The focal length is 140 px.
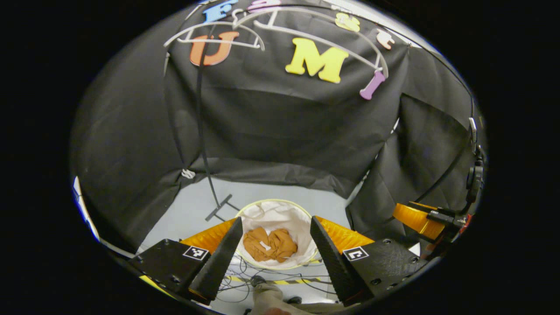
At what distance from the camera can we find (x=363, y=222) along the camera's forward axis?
83.9 centimetres

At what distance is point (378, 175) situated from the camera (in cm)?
86.5

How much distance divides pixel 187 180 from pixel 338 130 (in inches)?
50.38

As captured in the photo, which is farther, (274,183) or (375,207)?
(274,183)

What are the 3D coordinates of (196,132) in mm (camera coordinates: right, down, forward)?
(-580, -215, 837)

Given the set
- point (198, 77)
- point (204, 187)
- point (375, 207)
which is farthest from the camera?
point (204, 187)

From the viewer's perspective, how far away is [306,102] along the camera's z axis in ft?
2.376

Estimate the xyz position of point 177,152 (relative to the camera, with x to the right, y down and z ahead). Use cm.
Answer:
(-77.2, -6.7, 84.9)

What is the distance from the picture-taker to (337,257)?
7.1 centimetres

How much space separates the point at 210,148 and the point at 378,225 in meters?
1.375

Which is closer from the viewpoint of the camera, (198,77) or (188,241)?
(188,241)

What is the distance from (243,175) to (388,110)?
125.0 centimetres

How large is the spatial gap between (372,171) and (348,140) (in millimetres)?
379

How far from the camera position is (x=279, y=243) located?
2.020 feet

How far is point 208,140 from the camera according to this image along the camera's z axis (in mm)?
899

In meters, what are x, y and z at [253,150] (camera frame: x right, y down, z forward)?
(-0.183, -0.077, 0.971)

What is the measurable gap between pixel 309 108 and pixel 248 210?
27.32 inches

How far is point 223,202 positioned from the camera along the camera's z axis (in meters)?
0.970

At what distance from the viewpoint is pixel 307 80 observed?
637 mm

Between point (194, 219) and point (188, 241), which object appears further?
point (194, 219)

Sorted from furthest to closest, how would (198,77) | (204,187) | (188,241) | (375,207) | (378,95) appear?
(204,187), (375,207), (378,95), (198,77), (188,241)

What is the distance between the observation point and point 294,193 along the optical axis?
1192 mm

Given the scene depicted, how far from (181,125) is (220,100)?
0.358m
